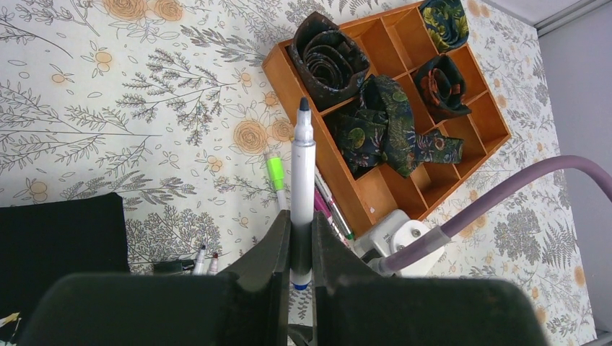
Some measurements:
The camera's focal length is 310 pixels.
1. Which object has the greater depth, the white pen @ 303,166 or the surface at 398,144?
The surface at 398,144.
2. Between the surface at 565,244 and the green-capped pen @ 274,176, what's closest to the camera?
The green-capped pen @ 274,176.
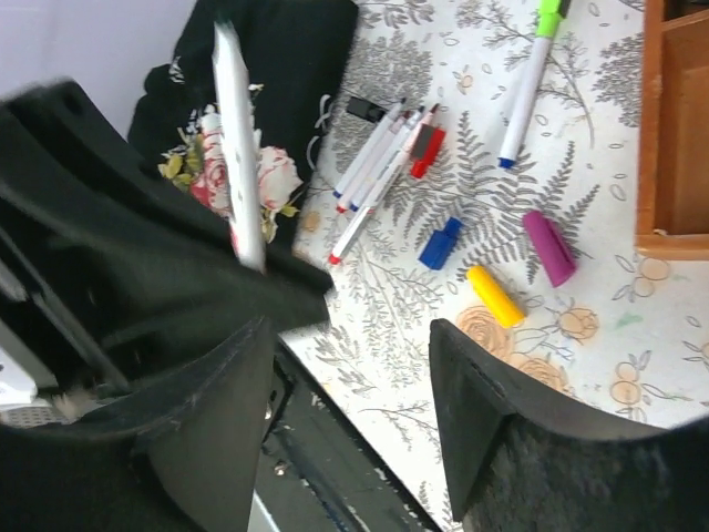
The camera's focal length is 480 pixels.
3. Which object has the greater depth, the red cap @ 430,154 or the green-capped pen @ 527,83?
The red cap.
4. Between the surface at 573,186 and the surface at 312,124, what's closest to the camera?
The surface at 573,186.
